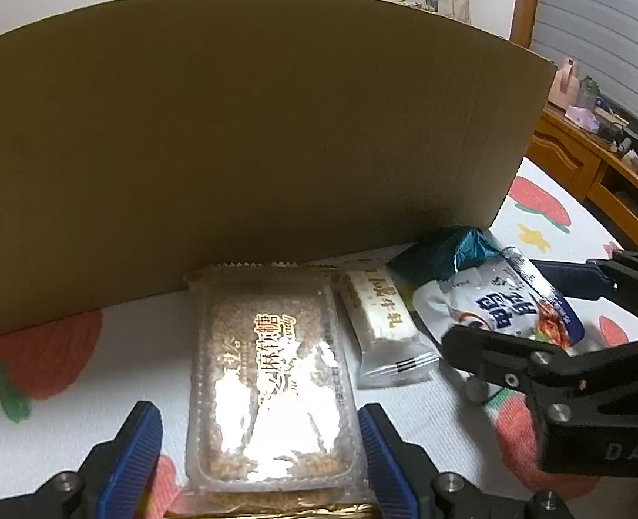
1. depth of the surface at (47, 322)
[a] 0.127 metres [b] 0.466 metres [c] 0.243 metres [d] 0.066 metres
a
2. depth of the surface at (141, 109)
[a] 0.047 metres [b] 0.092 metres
b
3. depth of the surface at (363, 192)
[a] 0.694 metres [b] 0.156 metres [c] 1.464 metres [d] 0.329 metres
b
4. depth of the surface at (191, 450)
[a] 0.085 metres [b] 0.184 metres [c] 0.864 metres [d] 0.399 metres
a
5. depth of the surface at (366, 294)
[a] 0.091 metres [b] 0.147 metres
b
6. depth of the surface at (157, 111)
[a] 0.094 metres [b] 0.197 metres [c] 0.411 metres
a
